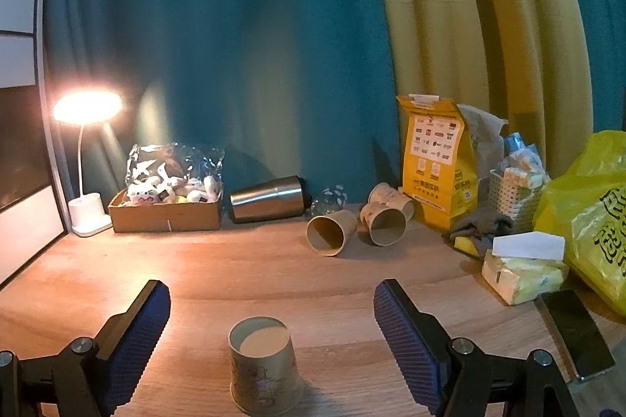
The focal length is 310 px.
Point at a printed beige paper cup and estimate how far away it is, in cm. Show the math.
Location: (385, 221)
Opposite edges: (367, 229), (403, 212)
Size in pixels = √((403 - 367)² + (229 - 212)²) = 40 px
True size ≈ 7.3 cm
Distance from the camera = focal length × true size / size in pixels = 310 × 7.3 / 40 = 56.6 cm
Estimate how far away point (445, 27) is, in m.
0.55
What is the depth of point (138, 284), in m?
0.46
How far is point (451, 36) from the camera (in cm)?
55.8
